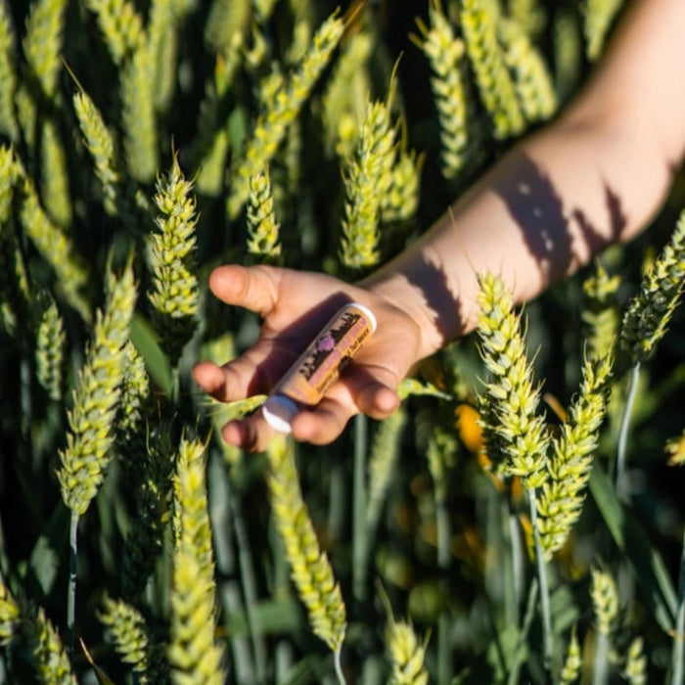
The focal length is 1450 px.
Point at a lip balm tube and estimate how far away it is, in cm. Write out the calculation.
Pixel: (319, 365)
Opposite edges: (269, 424), (367, 307)
Size in pixels = sqrt((367 - 269)**2 + (424 - 307)**2) = 153 px
Actual size ~ 6.1 cm
Depth = focal length * actual size / size in pixels = 1450 * 6.1 / 153 = 57.8 cm
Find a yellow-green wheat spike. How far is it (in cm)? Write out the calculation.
Pixel: (97, 397)
Opposite edges: (73, 511), (128, 264)
Size in pixels = sqrt((128 - 73)**2 + (511 - 264)**2) = 253 px
Actual size ~ 9.0 cm
Depth = focal length * actual size / size in pixels = 1450 * 9.0 / 253 = 51.6 cm
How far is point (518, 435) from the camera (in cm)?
52.3
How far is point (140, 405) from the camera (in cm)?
55.5
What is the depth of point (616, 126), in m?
0.792
